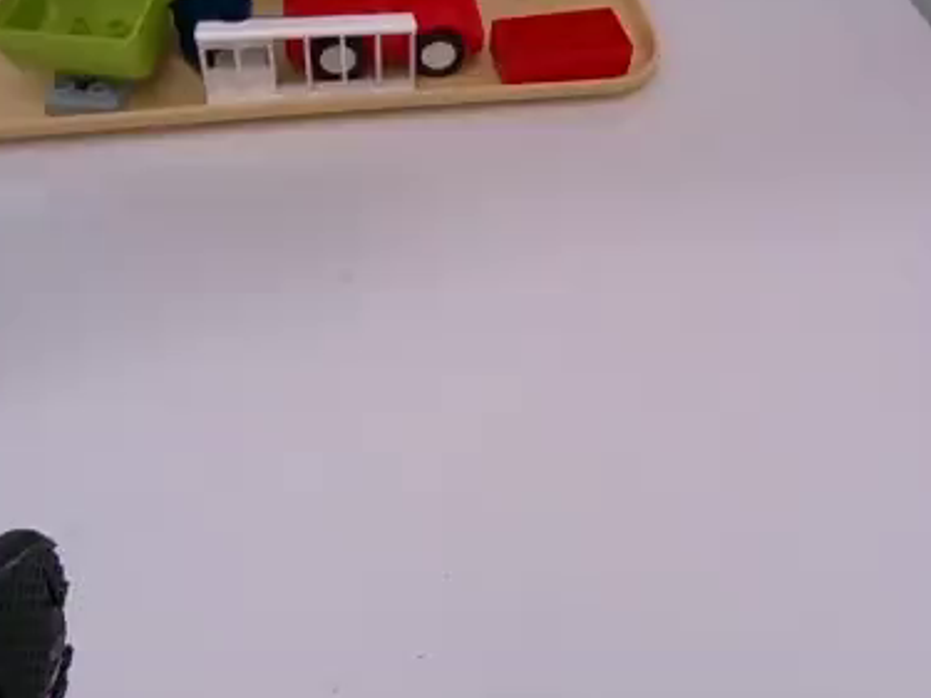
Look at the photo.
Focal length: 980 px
Query: In the actual world, the white fence seen at (311, 58) is how far from the red car seen at (435, 13)? I need it in centimeters. Roughly is fine. Don't use digits.
Result: six centimetres
Query: So how long's the red brick? I need it in centimeters. Roughly is fine. Don't use digits.
Result: seven centimetres
